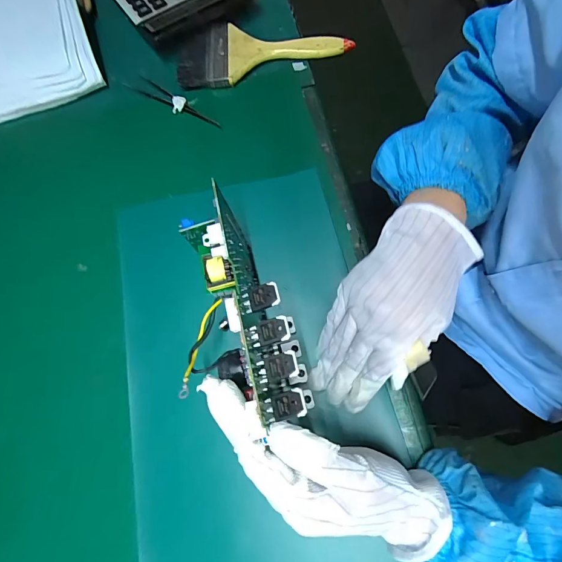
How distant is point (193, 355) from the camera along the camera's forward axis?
29.4 cm

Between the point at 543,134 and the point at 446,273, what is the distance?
109mm

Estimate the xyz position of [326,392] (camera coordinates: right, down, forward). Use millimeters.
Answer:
(41, 95, 306)

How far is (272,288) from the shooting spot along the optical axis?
0.750 ft

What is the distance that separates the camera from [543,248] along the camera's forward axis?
0.241 m

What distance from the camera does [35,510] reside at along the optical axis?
1.254 ft

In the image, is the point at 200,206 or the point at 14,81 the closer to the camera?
the point at 200,206

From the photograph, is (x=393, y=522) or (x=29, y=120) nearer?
(x=393, y=522)

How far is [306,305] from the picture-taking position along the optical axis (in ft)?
1.108

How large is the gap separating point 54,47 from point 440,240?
1.526 ft

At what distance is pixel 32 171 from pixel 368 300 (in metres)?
0.445

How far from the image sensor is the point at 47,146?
461mm

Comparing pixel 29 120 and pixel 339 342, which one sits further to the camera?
pixel 29 120

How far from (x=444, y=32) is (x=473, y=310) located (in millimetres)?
1323

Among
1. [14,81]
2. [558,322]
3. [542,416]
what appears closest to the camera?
[558,322]

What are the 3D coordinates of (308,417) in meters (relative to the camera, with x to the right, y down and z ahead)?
(0.025, 0.116, 0.308)

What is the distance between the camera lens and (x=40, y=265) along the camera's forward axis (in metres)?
0.480

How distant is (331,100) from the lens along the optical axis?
1282 mm

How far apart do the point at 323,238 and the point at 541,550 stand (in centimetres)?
29.3

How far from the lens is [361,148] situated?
1367 millimetres

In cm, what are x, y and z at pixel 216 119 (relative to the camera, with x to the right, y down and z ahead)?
(-7.2, -18.6, 41.5)

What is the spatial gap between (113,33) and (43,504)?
0.543 meters

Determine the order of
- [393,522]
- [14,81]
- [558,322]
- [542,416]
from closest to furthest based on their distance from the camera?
[393,522] → [558,322] → [542,416] → [14,81]
